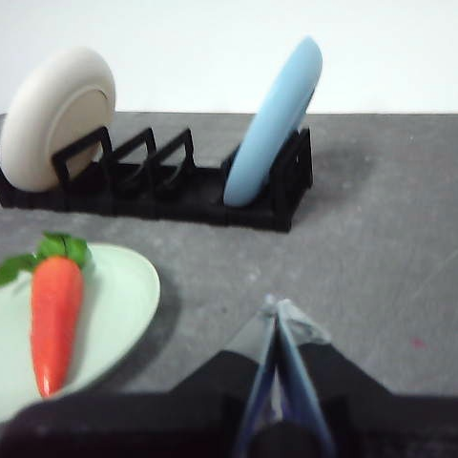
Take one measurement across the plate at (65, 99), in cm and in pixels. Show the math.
True span ≈ 17.3 cm
Edge pixels: (4, 174), (102, 60)
Span in pixels = √((102 - 4)² + (174 - 60)²) = 150 px
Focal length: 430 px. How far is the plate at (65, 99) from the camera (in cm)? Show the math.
Depth = focal length × true span / span in pixels = 430 × 17.3 / 150 = 49.6 cm
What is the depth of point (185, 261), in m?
0.438
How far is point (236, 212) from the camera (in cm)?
47.4
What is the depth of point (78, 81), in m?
0.486
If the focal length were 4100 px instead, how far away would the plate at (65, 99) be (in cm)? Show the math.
Depth = focal length × true span / span in pixels = 4100 × 17.3 / 150 = 472.9 cm
